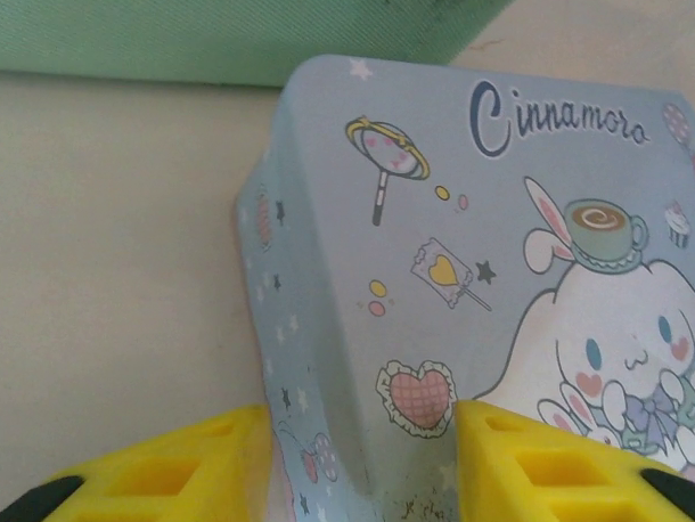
What's the range from the camera to point 472,368, in inches? Tell me briefly. Approximately 3.9 inches.
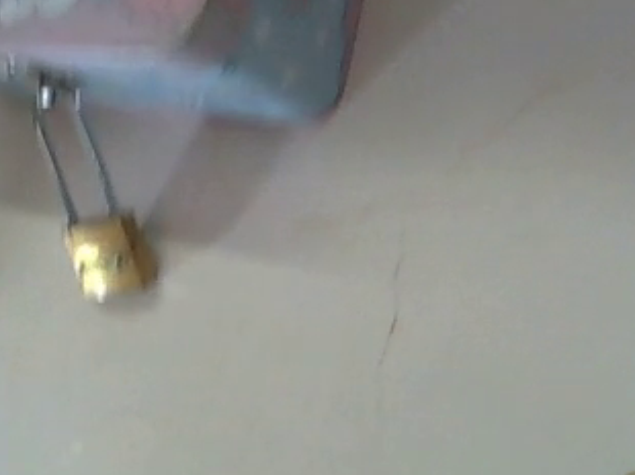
What's the range from the camera to point 242,359, in inches? Tell me briefly. Approximately 9.9 inches.
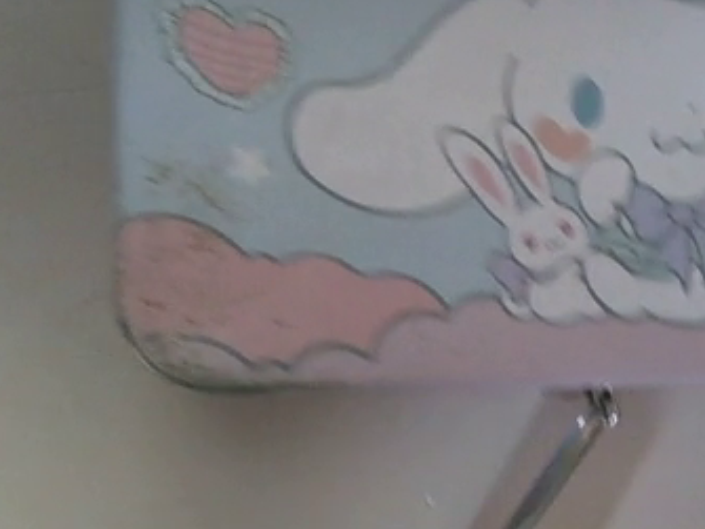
What's the range from the camera to point 245,447, in inches? Tell me briefly. Approximately 7.4 inches.
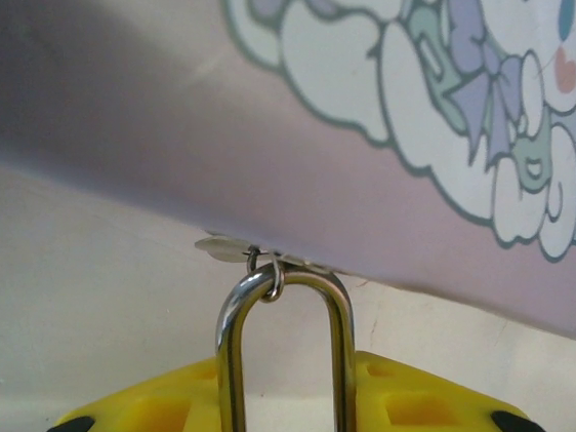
What's the range from the camera to point 73,270, in inches? Tell me briefly. Approximately 3.4 inches.
